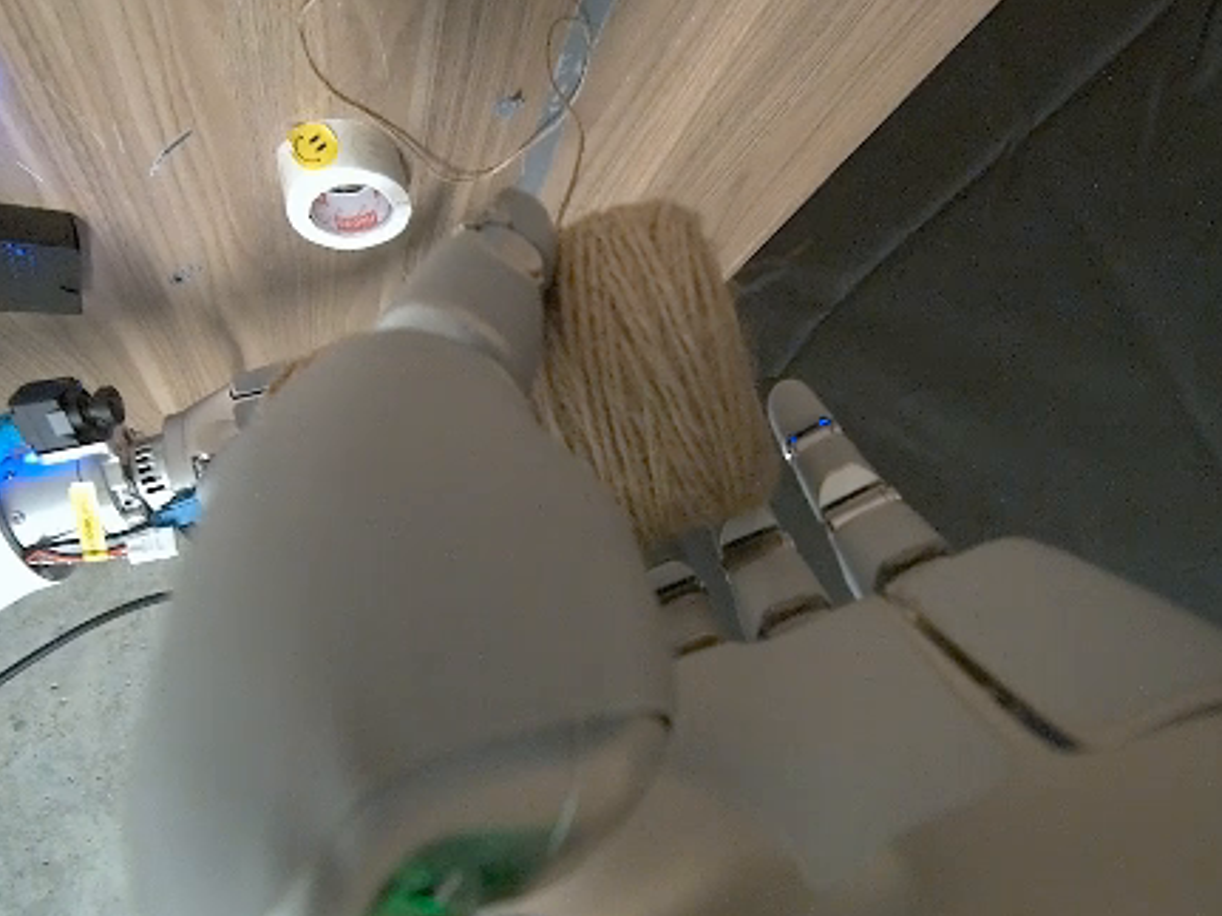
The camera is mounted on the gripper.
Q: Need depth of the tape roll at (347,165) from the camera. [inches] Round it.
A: 13
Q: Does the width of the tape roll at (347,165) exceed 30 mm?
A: Yes
